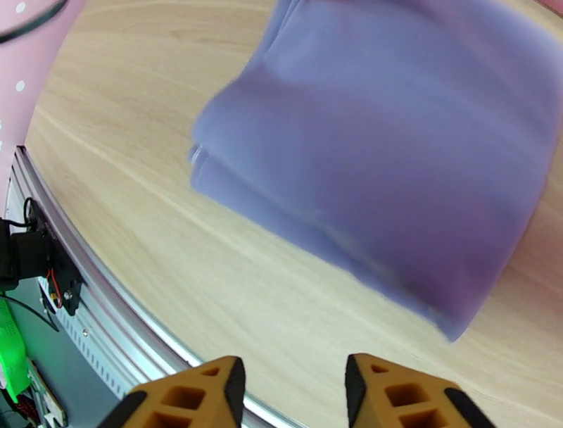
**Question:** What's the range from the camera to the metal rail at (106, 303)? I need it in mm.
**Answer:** 260 millimeters

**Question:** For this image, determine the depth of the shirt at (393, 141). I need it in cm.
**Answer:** 16.9 centimeters

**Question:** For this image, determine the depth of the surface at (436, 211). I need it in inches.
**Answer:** 6.4 inches

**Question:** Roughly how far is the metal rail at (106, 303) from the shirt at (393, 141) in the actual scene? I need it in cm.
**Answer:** 30.6 centimeters

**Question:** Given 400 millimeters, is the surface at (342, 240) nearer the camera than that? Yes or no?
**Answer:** yes

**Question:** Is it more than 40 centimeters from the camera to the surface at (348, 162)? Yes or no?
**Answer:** no

